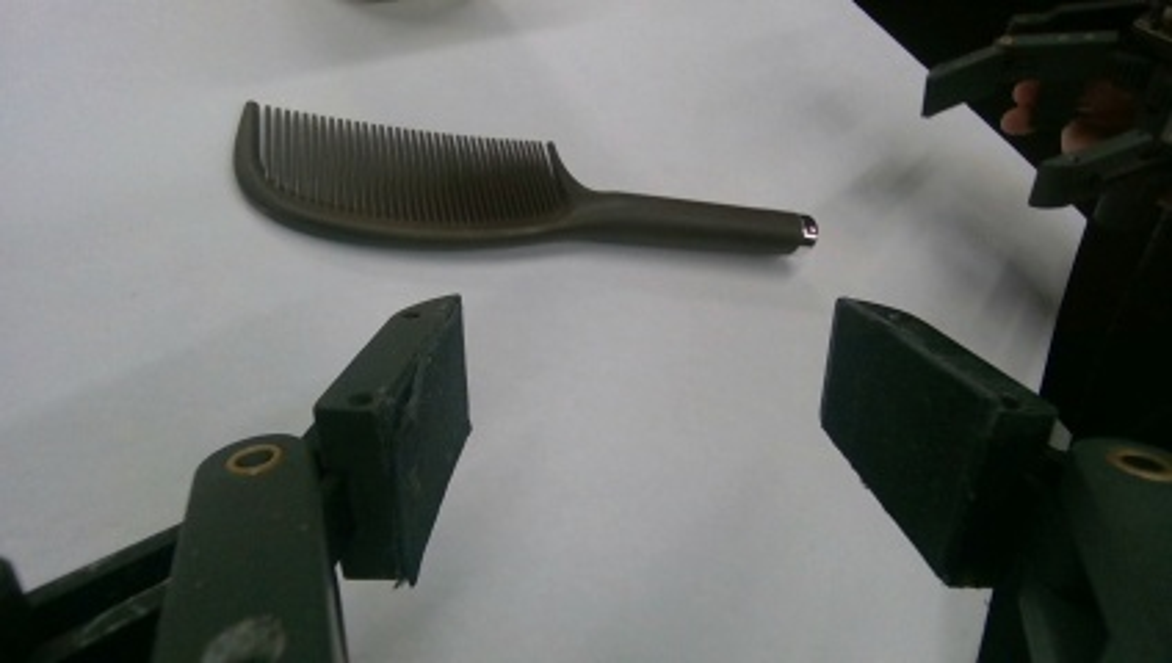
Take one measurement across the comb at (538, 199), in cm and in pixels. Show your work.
Actual size: about 21.7 cm
Edges: (235, 160), (816, 236)
Apparent size = sqrt((816 - 235)^2 + (236 - 160)^2) = 586 px
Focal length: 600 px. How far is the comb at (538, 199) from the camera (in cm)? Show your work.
Distance from the camera = focal length * actual size / apparent size = 600 * 21.7 / 586 = 22.2 cm
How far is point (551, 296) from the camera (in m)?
0.203
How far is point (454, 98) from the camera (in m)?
0.232
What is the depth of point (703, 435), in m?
0.202
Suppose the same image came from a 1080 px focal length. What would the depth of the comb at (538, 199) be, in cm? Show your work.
Distance from the camera = focal length * actual size / apparent size = 1080 * 21.7 / 586 = 40.0 cm
